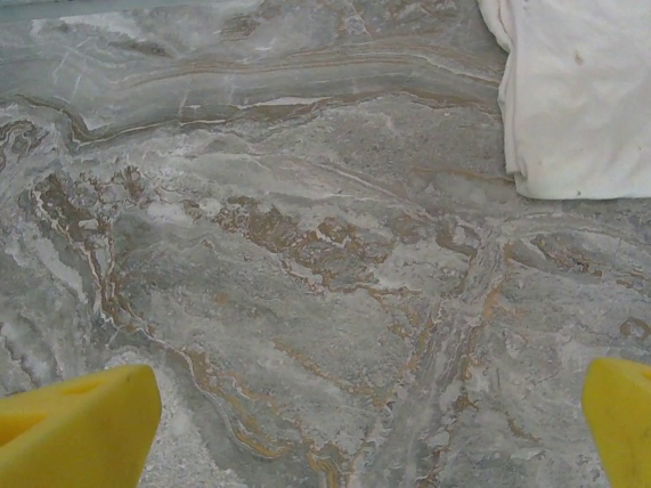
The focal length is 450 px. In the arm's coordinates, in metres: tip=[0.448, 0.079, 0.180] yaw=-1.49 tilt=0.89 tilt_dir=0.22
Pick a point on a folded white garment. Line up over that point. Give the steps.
Folded white garment: pixel (616, 67)
Where the gripper would land: (421, 404)
Gap right in the picture ~ 0.135 m
Gap up in the picture ~ 0.190 m
Picture right, in the arm's axes = (cos(yaw), sin(yaw)) = (cos(-1.49), sin(-1.49)) = (0.081, -0.997)
Picture up, in the arm's axes = (-sin(yaw), cos(yaw)) = (0.997, 0.081)
Move = gap right * picture right + gap up * picture up = 0.135 * (0.081, -0.997) + 0.190 * (0.997, 0.081) = (0.200, -0.119) m
Goal = tip + move = (0.448, 0.079) + (0.200, -0.119) = (0.648, -0.040) m
Distance to move = sqrt(0.200**2 + (-0.119)**2) = 0.233 m
Lined up already (within 0.02 m)? 0.233 >= 0.02, so no
